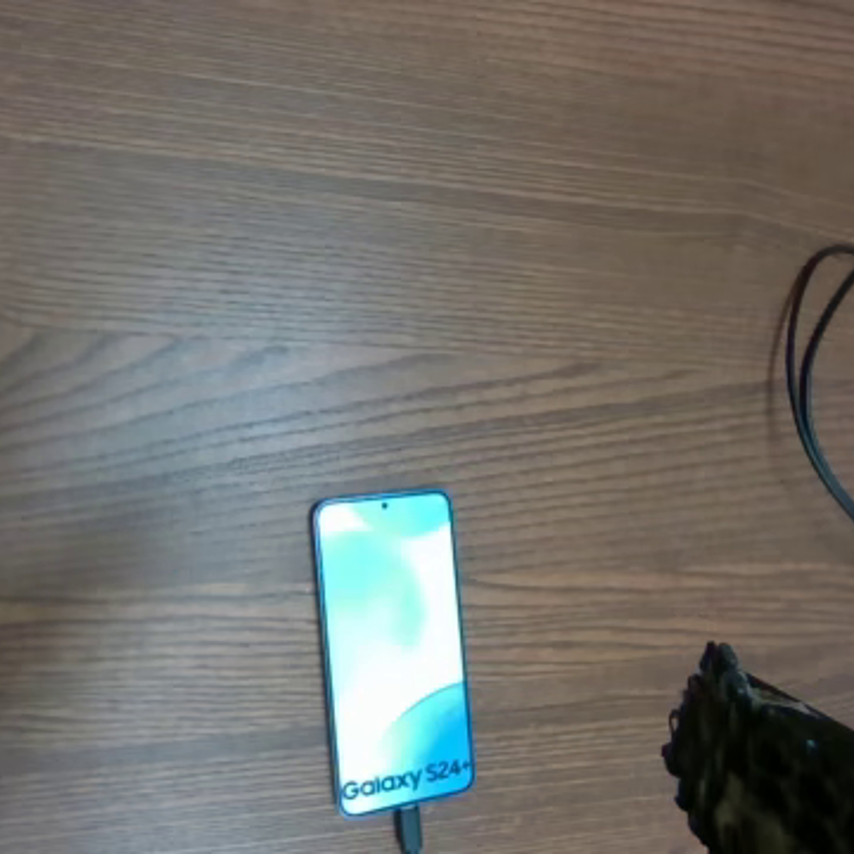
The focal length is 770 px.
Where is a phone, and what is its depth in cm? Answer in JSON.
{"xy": [385, 544], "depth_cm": 39.6}
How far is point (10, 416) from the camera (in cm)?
35.1
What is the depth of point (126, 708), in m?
0.36
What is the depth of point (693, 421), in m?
0.47
